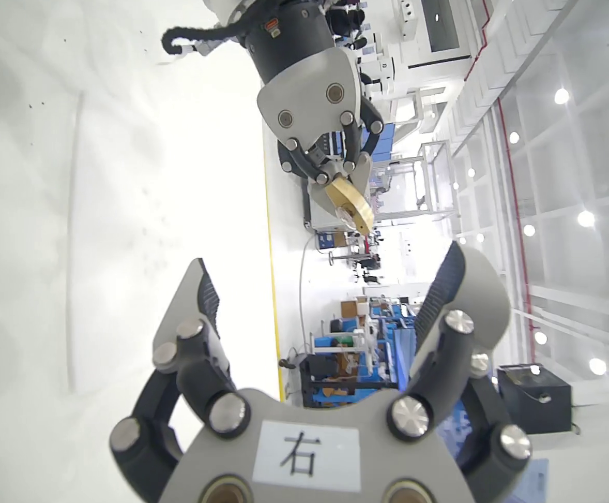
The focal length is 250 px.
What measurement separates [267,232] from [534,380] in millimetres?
3468

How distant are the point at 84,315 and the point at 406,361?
2034 millimetres

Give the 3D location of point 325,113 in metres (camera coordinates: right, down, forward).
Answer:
(0.016, -0.096, 0.166)

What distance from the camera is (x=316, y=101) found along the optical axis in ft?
0.533

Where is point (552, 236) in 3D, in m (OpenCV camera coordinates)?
(4.192, -0.244, 3.803)

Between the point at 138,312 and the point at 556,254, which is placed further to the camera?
the point at 556,254

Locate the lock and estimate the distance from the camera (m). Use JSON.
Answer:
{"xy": [355, 203], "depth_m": 0.186}

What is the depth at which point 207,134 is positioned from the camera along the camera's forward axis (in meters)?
0.411

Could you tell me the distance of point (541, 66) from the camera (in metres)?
3.427

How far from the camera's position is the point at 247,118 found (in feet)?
1.777

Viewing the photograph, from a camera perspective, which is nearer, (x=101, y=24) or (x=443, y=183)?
(x=101, y=24)

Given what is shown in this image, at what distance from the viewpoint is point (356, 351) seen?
117.00 inches

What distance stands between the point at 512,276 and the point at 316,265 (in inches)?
159.73

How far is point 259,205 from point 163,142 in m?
0.272

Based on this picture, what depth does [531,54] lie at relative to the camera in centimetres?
352.4

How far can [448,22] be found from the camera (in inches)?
203.09

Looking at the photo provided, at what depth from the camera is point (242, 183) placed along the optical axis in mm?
507

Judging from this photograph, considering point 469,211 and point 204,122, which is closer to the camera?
point 204,122
